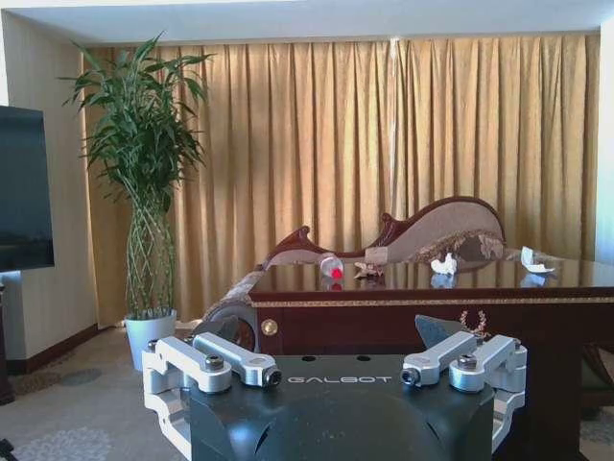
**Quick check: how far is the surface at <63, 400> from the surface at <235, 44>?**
2743 millimetres

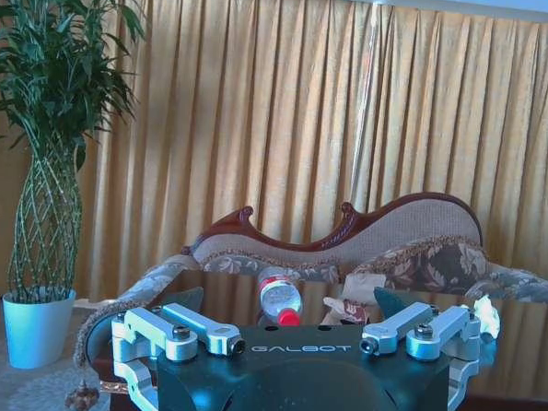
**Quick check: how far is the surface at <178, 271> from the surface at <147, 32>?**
1753 millimetres

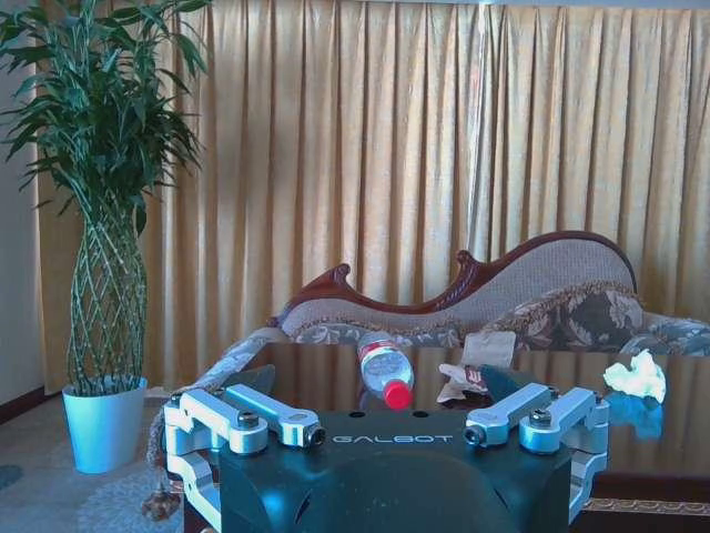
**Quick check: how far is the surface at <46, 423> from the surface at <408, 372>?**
2479 millimetres

